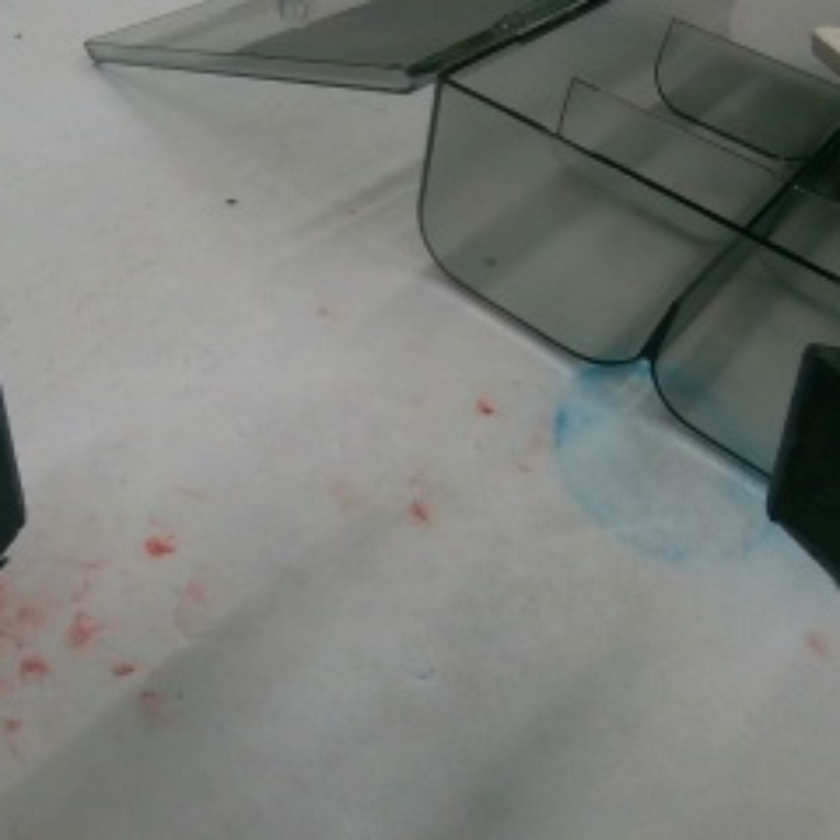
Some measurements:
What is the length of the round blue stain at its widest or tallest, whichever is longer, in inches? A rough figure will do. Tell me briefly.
About 2 inches, I think.

